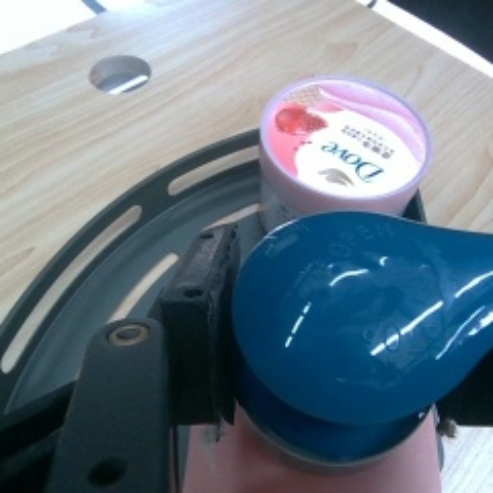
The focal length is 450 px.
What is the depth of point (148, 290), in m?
0.262
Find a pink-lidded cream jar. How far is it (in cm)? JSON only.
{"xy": [346, 146], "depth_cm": 24.1}
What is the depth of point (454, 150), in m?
0.351
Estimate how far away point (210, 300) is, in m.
0.079
